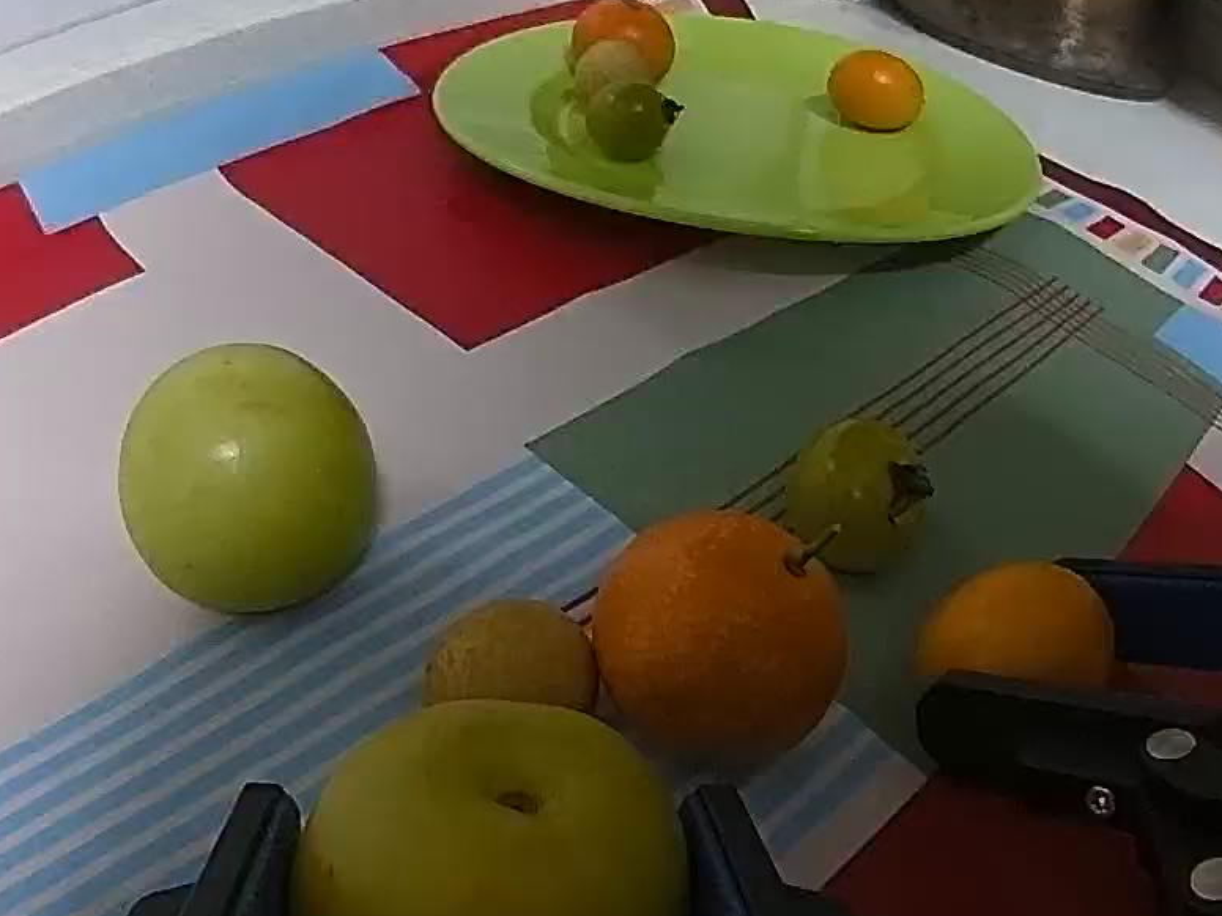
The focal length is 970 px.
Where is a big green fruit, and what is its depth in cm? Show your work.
Location: (248, 461)
Opposite edges: (247, 343), (247, 613)
Size in pixels = 613 - 343 = 270 px
Physical size ≈ 4.8 cm
Distance = focal length × physical size / size in pixels = 970 × 4.8 / 270 = 17.2 cm
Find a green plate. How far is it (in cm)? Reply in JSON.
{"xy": [755, 156], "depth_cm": 30.9}
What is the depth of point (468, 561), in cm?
18.9
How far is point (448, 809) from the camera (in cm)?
10.0
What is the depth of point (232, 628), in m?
0.179
